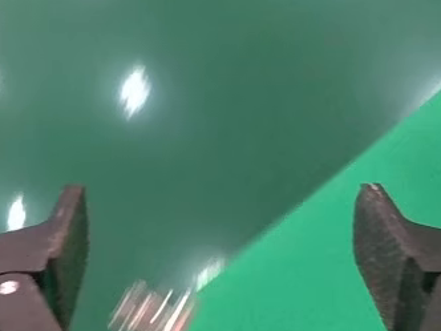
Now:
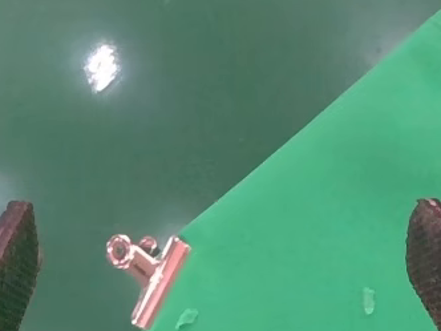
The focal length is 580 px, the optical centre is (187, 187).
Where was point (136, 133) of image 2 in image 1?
[157, 167]
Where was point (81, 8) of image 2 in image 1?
[109, 43]
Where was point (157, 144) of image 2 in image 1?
[177, 178]
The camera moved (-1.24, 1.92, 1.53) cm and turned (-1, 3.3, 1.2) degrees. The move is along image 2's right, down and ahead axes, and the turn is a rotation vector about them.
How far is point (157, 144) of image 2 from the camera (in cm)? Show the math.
In image 1: (177, 178)
Lens distortion: small
Without the rotation = (177, 178) rotated by (1, -3.3, -1.2) degrees = (143, 168)
Disparity in y = 168 − 144 = 24 px
Pixels from centre = 168 − 187 = -19 px
Depth = (focal length × move down − pixels from centre × move ahead) / disparity = (580 × 1.92 − (-19) × 1.53) / 24 = (1113.6 − (-29.07)) / 24 = 1142.67 / 24 = 47.6 cm
